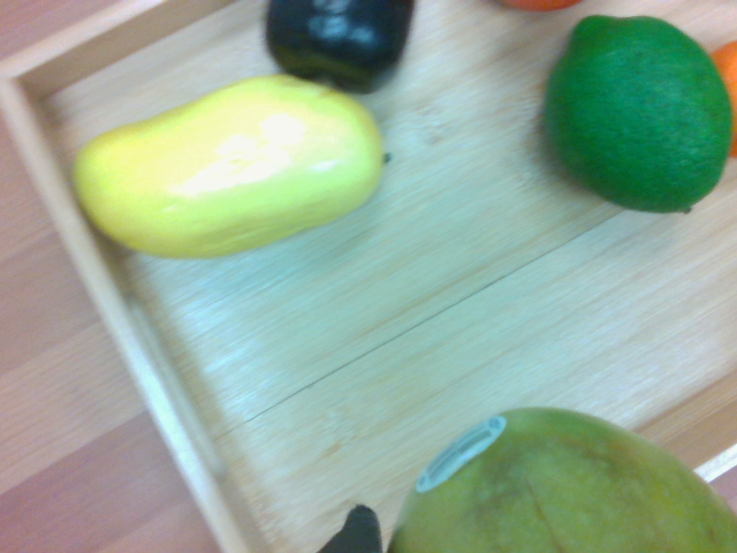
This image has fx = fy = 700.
(1) If the robot picked up the dark avocado, would it need to carry it left or right to reach the yellow mango?
A. left
B. right
Solution: A
(2) The gripper's maximum opening is 10 cm. Is the yellow mango narrow enough to go between the fingers?
A. Yes
B. No
Solution: A
(3) To get the yellow mango to the dark avocado, which way does it have to go in the frame: down or up?
A. up
B. down
Solution: A
